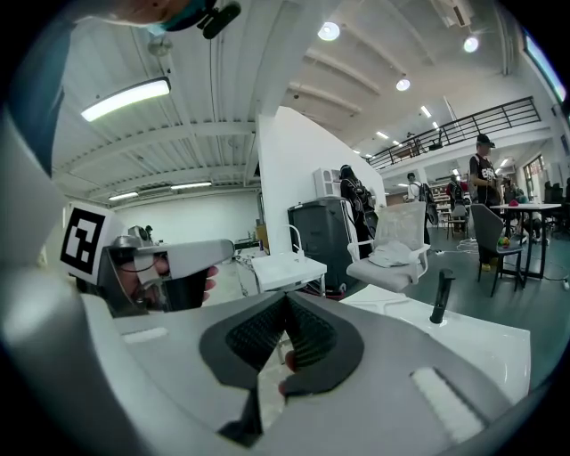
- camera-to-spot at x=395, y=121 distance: 367 cm
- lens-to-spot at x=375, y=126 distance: 450 cm
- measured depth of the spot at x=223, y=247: 15 cm
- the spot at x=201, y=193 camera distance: 401 cm
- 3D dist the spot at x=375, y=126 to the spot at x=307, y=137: 452 cm
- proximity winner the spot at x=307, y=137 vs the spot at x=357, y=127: The spot at x=307, y=137
